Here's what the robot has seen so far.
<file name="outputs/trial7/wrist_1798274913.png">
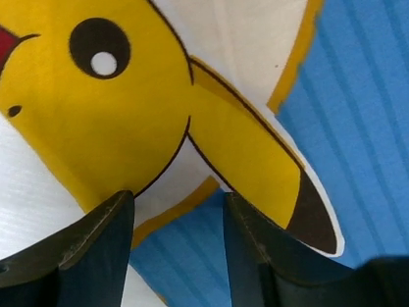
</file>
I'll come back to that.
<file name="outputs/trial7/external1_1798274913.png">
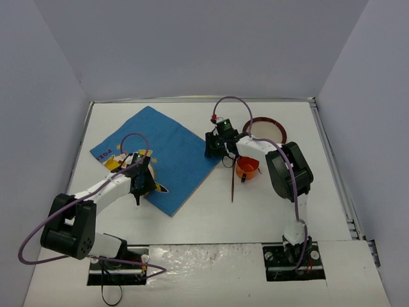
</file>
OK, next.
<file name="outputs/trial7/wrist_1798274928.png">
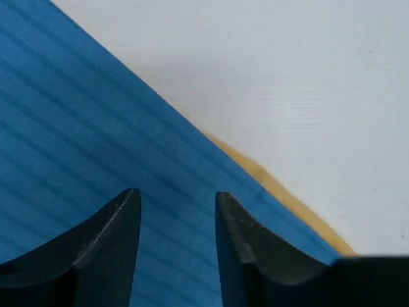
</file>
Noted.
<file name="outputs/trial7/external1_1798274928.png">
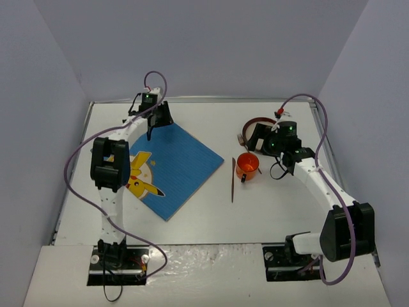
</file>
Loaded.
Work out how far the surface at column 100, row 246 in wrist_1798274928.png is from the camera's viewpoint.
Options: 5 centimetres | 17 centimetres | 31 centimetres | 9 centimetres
9 centimetres
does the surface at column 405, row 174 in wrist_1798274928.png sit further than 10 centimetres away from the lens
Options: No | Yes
Yes
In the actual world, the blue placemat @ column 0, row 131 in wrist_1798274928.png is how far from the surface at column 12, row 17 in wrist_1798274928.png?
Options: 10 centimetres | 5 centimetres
5 centimetres
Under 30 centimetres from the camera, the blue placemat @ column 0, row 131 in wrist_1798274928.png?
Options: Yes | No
Yes
